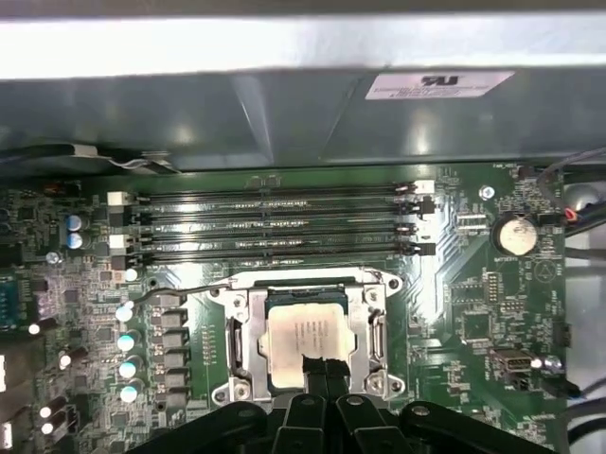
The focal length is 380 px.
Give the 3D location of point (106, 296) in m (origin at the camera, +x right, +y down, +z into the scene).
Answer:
(-0.104, 0.034, 0.198)

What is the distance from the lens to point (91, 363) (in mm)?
199

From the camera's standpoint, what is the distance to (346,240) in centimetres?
19.9

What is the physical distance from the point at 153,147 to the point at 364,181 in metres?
0.104

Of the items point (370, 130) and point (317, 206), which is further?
point (317, 206)

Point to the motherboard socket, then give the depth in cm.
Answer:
[378,326], 19.7 cm

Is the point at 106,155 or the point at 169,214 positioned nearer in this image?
the point at 106,155

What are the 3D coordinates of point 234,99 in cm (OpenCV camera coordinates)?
(-1.8, -3.6, 10.2)

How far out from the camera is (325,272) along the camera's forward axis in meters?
0.200

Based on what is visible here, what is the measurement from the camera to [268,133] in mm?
136

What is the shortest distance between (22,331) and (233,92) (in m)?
0.184

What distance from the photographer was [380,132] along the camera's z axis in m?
0.137

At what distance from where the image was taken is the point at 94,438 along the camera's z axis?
0.200m

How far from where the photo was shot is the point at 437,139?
15.0cm

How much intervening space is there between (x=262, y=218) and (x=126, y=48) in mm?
151

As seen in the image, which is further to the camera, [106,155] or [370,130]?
[106,155]

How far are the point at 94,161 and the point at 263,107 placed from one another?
106mm

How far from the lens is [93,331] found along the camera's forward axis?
0.650ft
